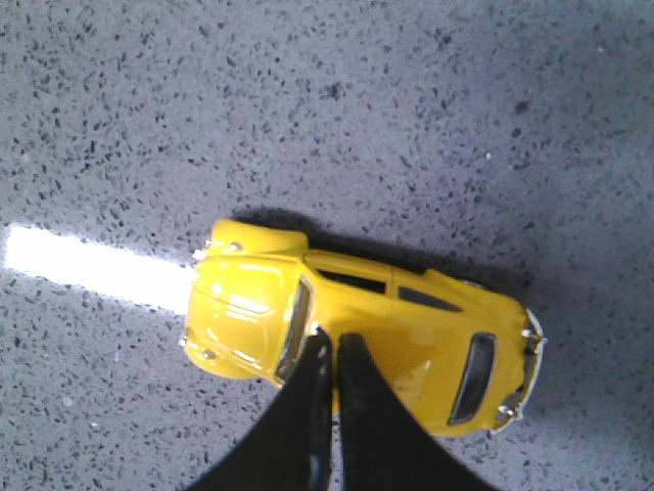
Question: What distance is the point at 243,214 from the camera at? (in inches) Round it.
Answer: 7 inches

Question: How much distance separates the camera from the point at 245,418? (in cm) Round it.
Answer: 17 centimetres

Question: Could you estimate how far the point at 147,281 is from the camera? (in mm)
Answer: 174 millimetres

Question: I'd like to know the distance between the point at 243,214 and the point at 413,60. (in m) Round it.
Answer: 0.08 metres

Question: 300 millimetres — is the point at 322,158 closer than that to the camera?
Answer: yes

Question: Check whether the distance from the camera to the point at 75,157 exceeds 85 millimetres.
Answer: yes

